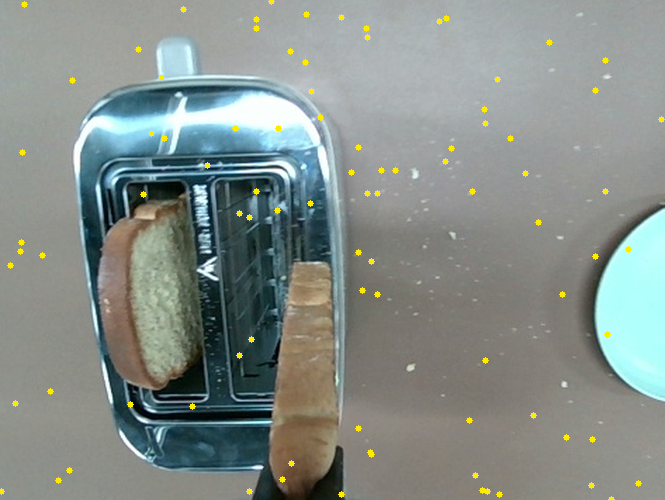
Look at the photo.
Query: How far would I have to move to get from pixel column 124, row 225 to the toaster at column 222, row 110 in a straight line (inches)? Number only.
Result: 3.3
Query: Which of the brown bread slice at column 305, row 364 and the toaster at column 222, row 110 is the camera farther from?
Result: toaster
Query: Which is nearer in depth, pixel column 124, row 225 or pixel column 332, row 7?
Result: pixel column 124, row 225
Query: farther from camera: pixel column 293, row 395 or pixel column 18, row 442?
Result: pixel column 18, row 442
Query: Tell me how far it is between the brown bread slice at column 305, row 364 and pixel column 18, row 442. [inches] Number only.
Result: 21.1
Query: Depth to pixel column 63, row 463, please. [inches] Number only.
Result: 22.0
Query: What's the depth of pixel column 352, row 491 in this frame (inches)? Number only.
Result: 21.8
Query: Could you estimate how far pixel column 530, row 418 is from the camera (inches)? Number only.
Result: 20.9
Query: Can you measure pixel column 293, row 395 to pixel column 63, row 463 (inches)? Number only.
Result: 20.8
